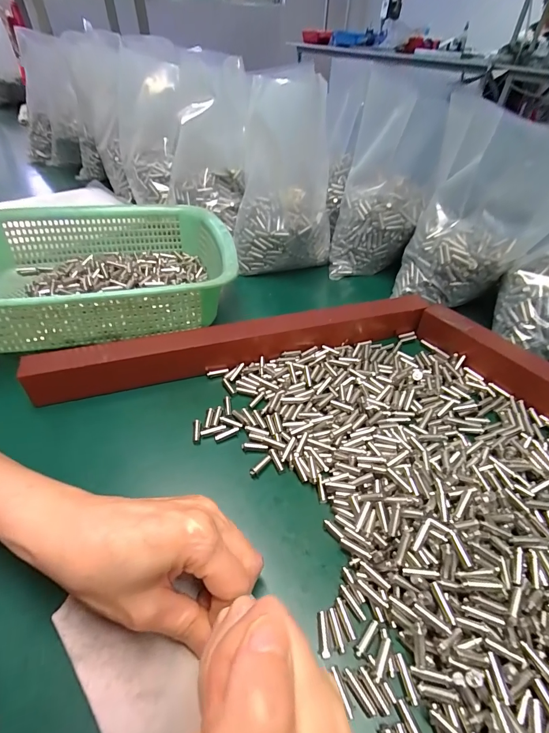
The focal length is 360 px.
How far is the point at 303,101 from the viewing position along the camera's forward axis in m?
0.397

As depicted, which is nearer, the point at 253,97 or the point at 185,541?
the point at 185,541

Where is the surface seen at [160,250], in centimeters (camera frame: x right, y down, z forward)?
(-16.0, -16.3, 50.5)

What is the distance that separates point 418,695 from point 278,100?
0.522 metres

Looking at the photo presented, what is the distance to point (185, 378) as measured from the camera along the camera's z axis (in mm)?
350

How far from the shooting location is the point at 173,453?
0.289m

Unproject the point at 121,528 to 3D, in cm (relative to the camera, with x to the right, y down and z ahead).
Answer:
(-7.7, 8.1, 17.9)

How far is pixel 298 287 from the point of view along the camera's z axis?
514 mm

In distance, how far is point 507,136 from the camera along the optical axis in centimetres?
34.7

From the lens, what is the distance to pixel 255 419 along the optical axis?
310 millimetres

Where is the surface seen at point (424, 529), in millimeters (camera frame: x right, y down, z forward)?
(93, 101, 223)

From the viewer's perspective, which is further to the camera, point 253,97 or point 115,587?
point 253,97

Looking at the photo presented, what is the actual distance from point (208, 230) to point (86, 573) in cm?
40.0

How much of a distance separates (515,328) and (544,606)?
25.2cm

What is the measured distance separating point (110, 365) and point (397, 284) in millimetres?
356

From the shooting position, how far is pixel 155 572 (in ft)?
0.567

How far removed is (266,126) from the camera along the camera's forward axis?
1.443 ft

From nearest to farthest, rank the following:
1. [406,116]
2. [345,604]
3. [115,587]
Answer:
[115,587], [345,604], [406,116]

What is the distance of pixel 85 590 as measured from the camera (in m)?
0.170

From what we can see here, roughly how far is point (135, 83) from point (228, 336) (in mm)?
546

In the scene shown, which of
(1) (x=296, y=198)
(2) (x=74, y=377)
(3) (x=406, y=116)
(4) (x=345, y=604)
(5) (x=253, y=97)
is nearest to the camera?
(4) (x=345, y=604)

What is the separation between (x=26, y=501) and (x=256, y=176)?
0.468 meters

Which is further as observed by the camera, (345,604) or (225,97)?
(225,97)
